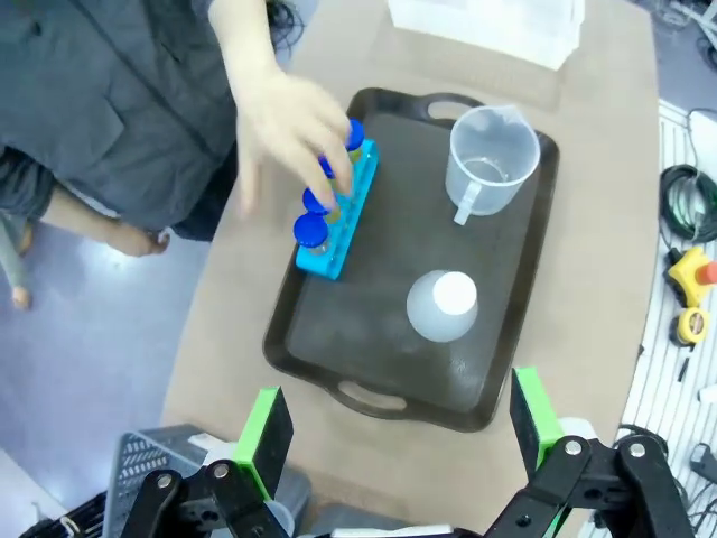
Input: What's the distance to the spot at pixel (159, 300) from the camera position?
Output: roughly 1512 millimeters
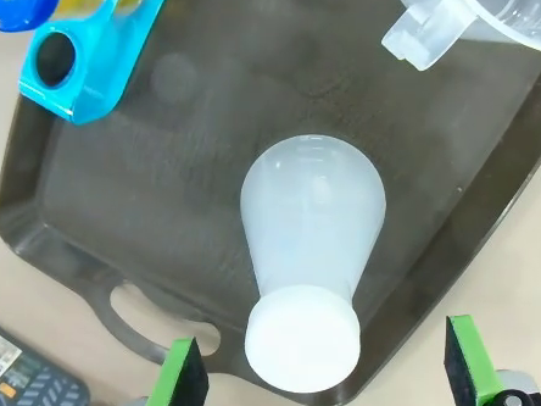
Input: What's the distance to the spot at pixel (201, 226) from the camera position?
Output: roughly 283 millimeters
